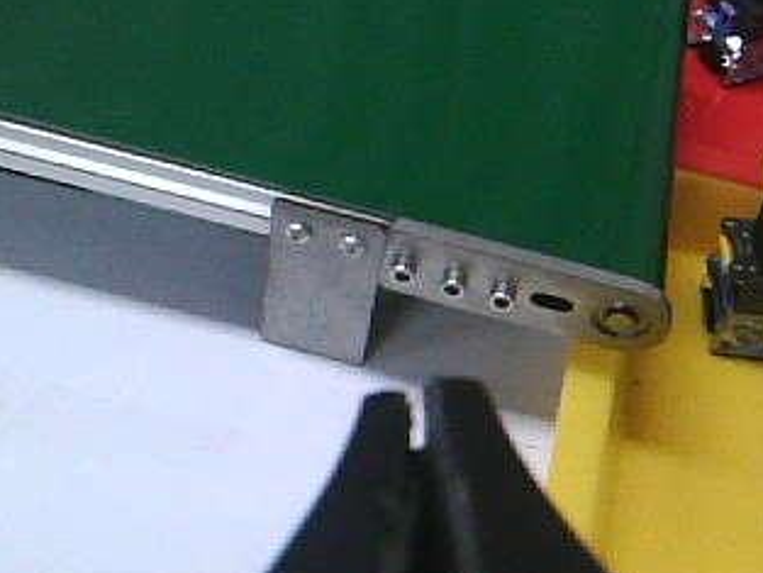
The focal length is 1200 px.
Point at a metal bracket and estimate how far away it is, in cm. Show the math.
Location: (322, 252)
Edges: (268, 271), (376, 291)
Span in the image = √((376 − 268)² + (291 − 271)²) = 110 px
Real span ≈ 3.2 cm
Depth = focal length × real span ÷ span in the image = 1200 × 3.2 ÷ 110 = 34.9 cm
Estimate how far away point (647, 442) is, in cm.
37.0
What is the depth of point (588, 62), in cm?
38.3
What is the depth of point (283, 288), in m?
0.356
